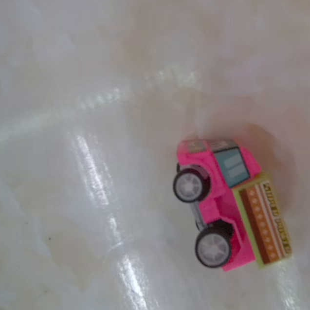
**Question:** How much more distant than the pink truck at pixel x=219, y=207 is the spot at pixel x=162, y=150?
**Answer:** 0.024 metres

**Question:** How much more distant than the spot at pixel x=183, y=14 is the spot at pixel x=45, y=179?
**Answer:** 0.025 metres

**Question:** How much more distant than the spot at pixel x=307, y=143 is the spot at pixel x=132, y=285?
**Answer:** 0.027 metres

